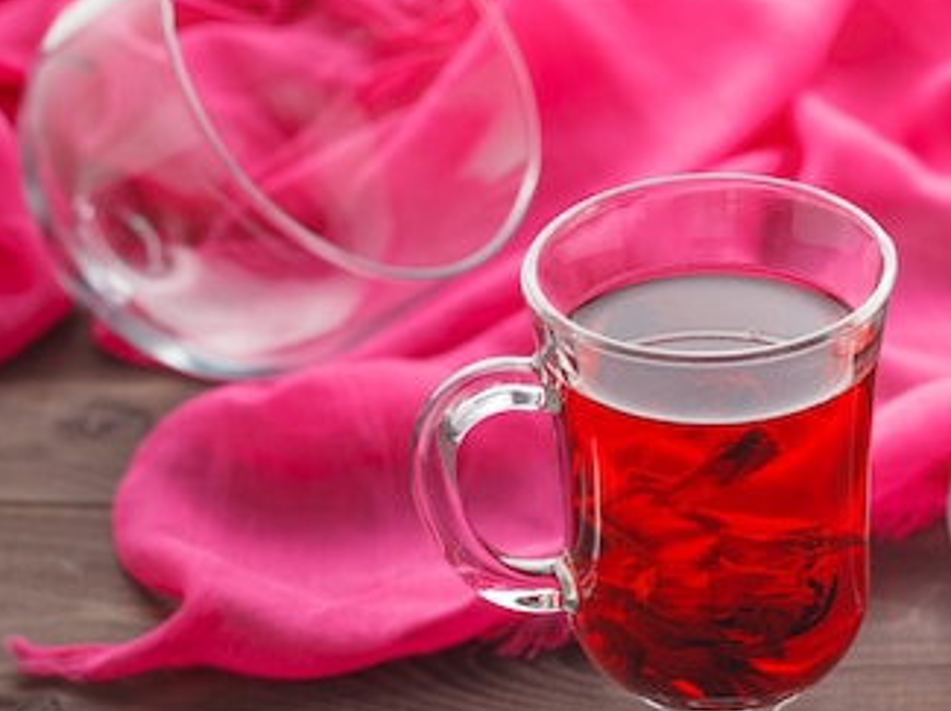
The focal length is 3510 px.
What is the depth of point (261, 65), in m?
0.957
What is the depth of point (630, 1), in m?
0.965
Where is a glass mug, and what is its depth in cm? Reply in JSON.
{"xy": [694, 525], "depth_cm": 68.6}
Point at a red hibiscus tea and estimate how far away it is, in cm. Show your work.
Position in the image: (718, 493)
Edge pixels: (709, 276), (724, 706)
Size in pixels = √((724 − 709)² + (706 − 276)²) = 430 px
Actual size ≈ 8.5 cm
Distance from the camera = focal length × actual size ÷ size in pixels = 3510 × 8.5 ÷ 430 = 69.4 cm
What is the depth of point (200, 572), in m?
0.807
